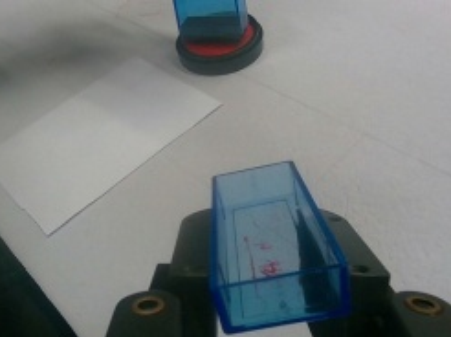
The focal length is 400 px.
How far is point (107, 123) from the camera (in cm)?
28.9
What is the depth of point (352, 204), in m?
0.220
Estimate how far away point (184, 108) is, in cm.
28.6
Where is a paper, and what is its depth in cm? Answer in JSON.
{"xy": [66, 158], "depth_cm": 27.4}
